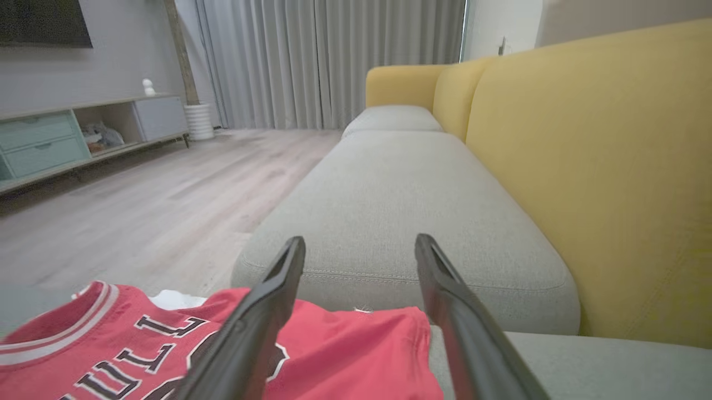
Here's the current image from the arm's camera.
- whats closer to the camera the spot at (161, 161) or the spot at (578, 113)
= spot at (578, 113)
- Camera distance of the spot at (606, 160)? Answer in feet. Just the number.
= 1.3
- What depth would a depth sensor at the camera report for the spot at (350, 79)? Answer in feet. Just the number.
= 10.4
